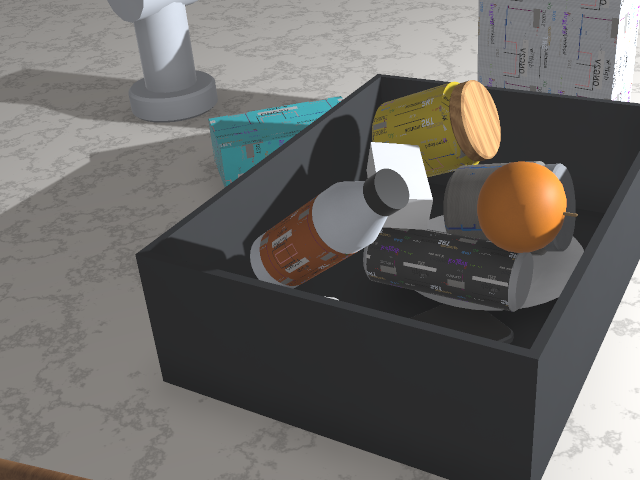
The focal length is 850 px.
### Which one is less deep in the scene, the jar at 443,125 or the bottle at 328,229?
the bottle

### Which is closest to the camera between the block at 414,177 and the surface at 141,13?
the block at 414,177

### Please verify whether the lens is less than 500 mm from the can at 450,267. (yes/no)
no

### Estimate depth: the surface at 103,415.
approx. 652 mm

